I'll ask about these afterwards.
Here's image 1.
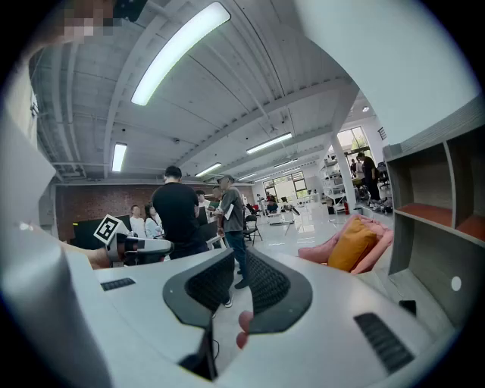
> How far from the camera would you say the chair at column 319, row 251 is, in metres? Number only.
0.93
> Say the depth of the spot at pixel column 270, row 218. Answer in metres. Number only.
4.66
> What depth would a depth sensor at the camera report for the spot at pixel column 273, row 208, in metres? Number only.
4.57
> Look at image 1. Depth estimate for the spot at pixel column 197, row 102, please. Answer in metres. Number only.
1.50
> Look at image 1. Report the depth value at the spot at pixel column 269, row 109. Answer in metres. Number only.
1.78
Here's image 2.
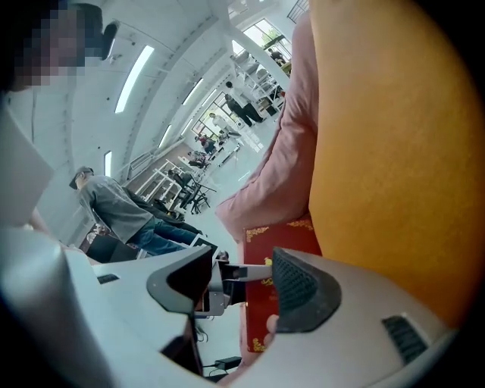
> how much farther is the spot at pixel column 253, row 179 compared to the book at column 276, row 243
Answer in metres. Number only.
0.11
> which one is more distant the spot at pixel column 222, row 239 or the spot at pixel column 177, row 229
spot at pixel column 222, row 239
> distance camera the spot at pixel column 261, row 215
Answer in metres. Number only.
0.32
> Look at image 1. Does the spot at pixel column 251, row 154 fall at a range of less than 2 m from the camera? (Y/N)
N.
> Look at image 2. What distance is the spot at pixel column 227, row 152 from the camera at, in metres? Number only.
3.65
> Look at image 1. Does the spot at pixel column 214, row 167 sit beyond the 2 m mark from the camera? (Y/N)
Y.
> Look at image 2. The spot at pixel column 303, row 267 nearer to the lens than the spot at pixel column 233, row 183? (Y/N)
Y.
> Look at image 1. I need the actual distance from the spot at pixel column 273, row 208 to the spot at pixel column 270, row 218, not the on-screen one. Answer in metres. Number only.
0.41
